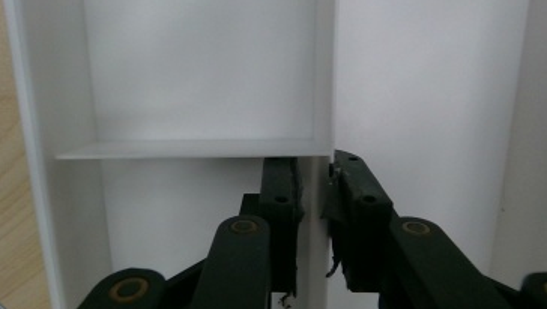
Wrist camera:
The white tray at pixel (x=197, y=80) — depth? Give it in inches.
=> 4.5 inches
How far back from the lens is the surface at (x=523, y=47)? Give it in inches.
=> 4.6 inches
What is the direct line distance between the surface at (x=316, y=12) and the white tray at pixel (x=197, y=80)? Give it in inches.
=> 1.8 inches
